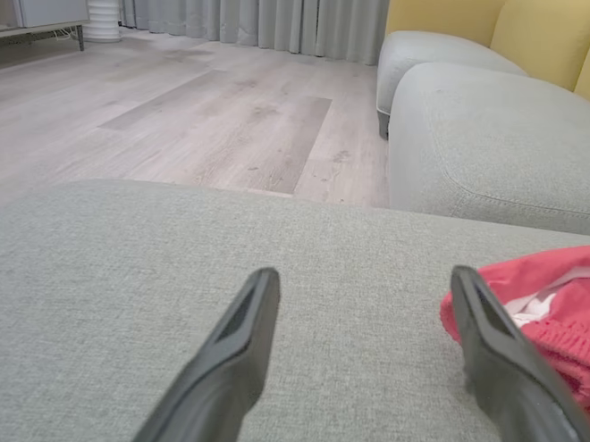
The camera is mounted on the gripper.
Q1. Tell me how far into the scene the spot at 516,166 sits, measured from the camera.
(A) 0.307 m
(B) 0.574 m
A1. (B)

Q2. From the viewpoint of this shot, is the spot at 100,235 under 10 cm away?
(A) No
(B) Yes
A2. (A)

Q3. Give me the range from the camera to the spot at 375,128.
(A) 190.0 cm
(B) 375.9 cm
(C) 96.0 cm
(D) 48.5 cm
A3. (A)

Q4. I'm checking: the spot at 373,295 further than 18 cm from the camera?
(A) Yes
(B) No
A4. (A)

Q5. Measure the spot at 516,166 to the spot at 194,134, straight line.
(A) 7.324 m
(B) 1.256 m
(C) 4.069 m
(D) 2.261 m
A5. (B)

